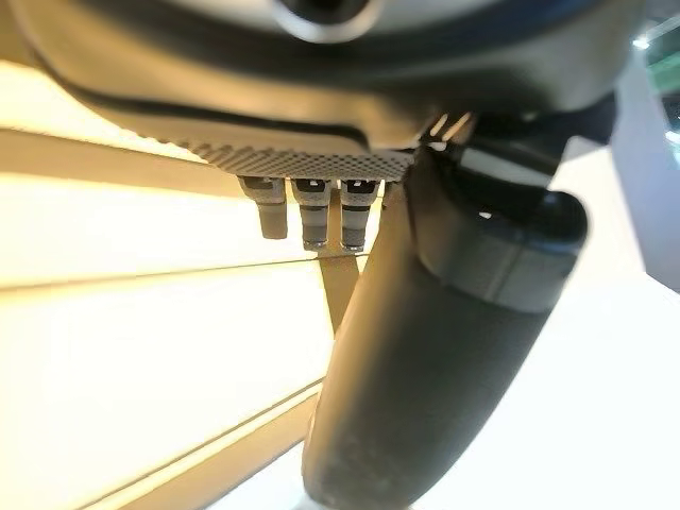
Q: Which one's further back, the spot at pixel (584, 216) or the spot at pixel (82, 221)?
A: the spot at pixel (82, 221)
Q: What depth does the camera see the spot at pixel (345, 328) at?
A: 3.2 inches
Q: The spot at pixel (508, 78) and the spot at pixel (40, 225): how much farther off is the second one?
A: 7.3 inches
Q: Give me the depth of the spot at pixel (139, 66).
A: 1.9 inches
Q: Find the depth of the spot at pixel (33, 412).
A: 9.0 inches
